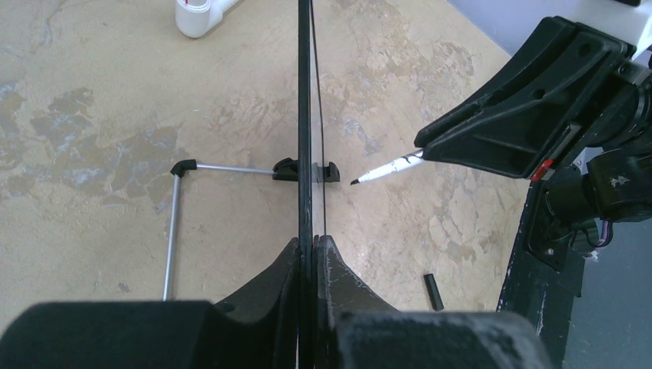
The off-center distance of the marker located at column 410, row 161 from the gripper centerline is 7 cm to the right.
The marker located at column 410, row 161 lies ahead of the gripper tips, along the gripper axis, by 10 cm.
